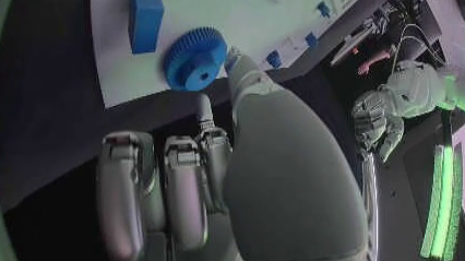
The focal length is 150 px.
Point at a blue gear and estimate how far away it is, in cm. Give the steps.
Pixel: (194, 58)
Edge pixels: (169, 86), (220, 34)
Size in pixels = sqrt((220 - 169)^2 + (86 - 34)^2) = 73 px
True size ≈ 5.7 cm
Distance = focal length * true size / size in pixels = 150 * 5.7 / 73 = 11.7 cm
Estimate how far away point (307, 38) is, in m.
0.264
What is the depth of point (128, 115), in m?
0.136
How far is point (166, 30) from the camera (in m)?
0.085
